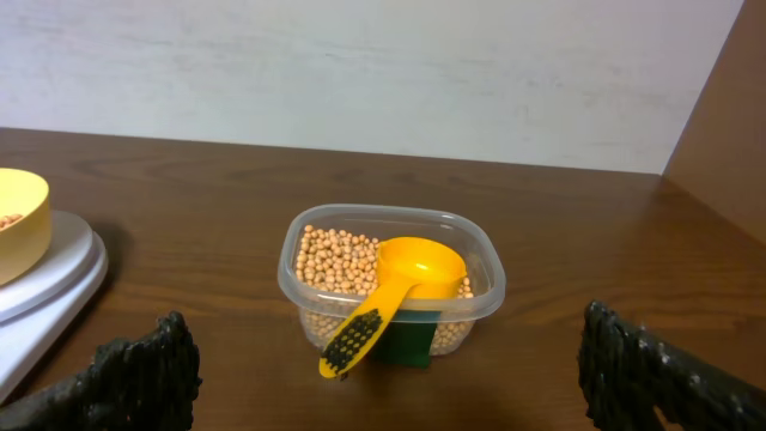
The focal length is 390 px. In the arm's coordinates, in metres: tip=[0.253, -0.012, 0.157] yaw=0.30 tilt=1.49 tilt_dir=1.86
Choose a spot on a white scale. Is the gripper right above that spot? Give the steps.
White scale: at (43, 298)
Spot straight below the gripper: below the image
Gap right in the image ≈ -0.224 m
Gap up in the image ≈ 0.138 m
Image right, in the arm's axes = (cos(yaw), sin(yaw)) = (cos(0.30), sin(0.30)) = (0.955, 0.296)
Image up, in the arm's axes = (-sin(yaw), cos(yaw)) = (-0.296, 0.955)
Move = gap right · image right + gap up · image up = -0.224 · (0.955, 0.296) + 0.138 · (-0.296, 0.955) = (-0.255, 0.065) m
New position = tip + move = (0.253, -0.012) + (-0.255, 0.065) = (-0.002, 0.053) m
Length of the move = √((-0.255)² + 0.065²) = 0.263 m
Lined up (within 0.02 m)? 0.263 ≥ 0.02, so no
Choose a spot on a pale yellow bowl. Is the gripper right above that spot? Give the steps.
Pale yellow bowl: at (25, 237)
Spot straight below the gripper: below the image
Gap right in the image ≈ -0.233 m
Gap up in the image ≈ 0.152 m
Image right, in the arm's axes = (cos(yaw), sin(yaw)) = (cos(0.30), sin(0.30)) = (0.955, 0.296)
Image up, in the arm's axes = (-sin(yaw), cos(yaw)) = (-0.296, 0.955)
Move = gap right · image right + gap up · image up = -0.233 · (0.955, 0.296) + 0.152 · (-0.296, 0.955) = (-0.268, 0.076) m
New position = tip + move = (0.253, -0.012) + (-0.268, 0.076) = (-0.015, 0.064) m
Length of the move = √((-0.268)² + 0.076²) = 0.279 m
Lined up (within 0.02 m)? 0.279 ≥ 0.02, so no
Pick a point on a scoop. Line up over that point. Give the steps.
Scoop: at (421, 267)
Spot straight below the gripper: below the image
Gap right in the image ≈ 0.040 m
Gap up in the image ≈ 0.172 m
Image right, in the arm's axes = (cos(yaw), sin(yaw)) = (cos(0.30), sin(0.30)) = (0.955, 0.296)
Image up, in the arm's axes = (-sin(yaw), cos(yaw)) = (-0.296, 0.955)
Move = gap right · image right + gap up · image up = 0.040 · (0.955, 0.296) + 0.172 · (-0.296, 0.955) = (-0.013, 0.176) m
New position = tip + move = (0.253, -0.012) + (-0.013, 0.176) = (0.240, 0.164) m
Length of the move = √((-0.013)² + 0.176²) = 0.176 m
Lined up already (within 0.02 m)? 0.176 ≥ 0.02, so no
